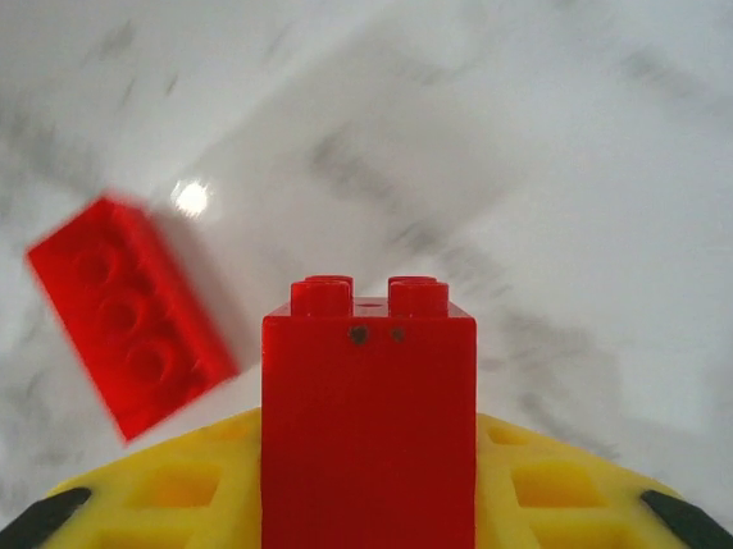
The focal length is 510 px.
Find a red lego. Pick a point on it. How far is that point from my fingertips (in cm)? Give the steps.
Where the fingertips would meet: pixel (368, 440), depth ≈ 9.3 cm
Red lego: pixel (363, 471), depth ≈ 7.0 cm
Forward = object depth − fingertip depth = 7.0 − 9.3 = -2.3 cm
Right of the fingertips ≈ -0.1 cm
Down from the fingertips ≈ -0.4 cm
Straight-line distance = √(forward² + right² + down²) = √((-2.3)² + (-0.1)² + (-0.4)²) = 2.3 cm
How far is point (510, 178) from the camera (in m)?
0.149
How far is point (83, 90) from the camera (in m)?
0.172
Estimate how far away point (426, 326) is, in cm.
7.2
